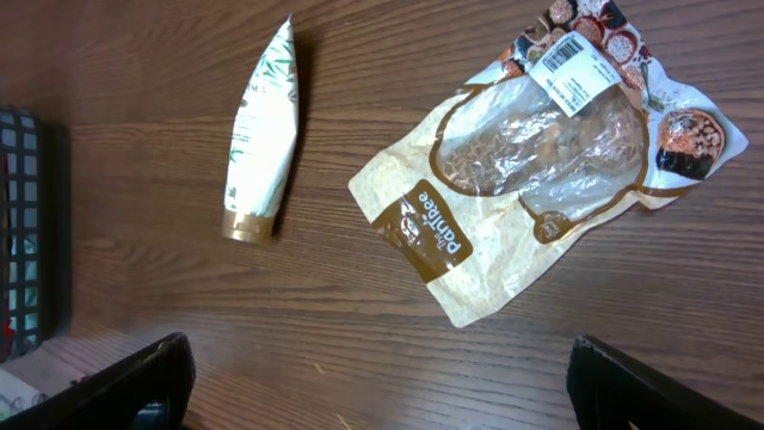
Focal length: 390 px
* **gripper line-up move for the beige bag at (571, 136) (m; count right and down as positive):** (+0.13, -0.01)
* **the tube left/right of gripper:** left
